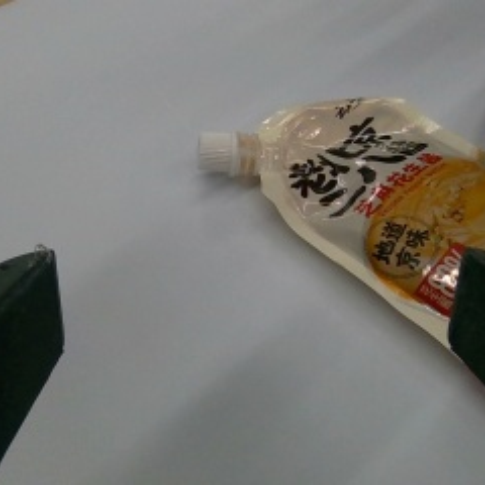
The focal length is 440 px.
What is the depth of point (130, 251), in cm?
19.0
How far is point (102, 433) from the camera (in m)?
0.15
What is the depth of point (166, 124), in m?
0.24
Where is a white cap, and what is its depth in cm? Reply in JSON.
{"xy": [219, 144], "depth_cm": 19.1}
